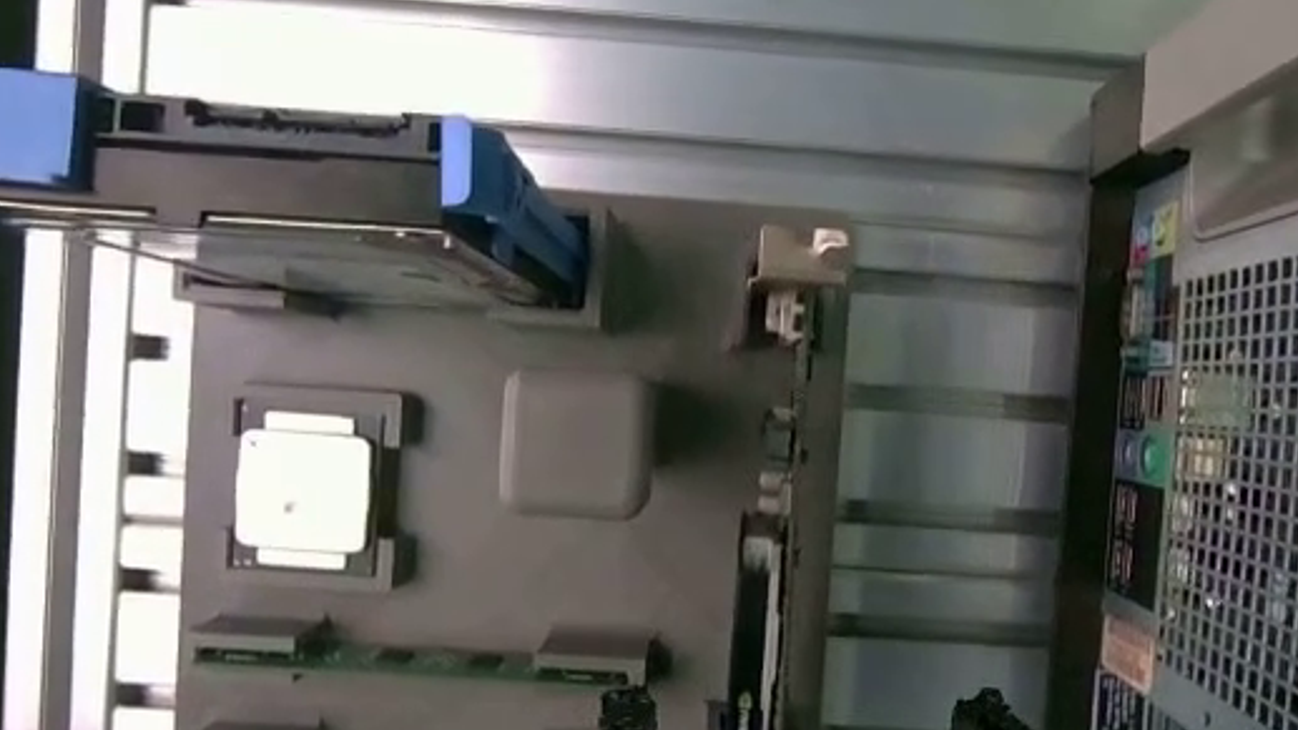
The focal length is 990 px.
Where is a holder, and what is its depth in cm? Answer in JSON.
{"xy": [576, 442], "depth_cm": 19.4}
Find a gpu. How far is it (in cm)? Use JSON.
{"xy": [756, 648], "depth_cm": 26.2}
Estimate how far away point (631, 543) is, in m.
0.337
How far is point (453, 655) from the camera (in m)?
0.323
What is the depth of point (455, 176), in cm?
17.3
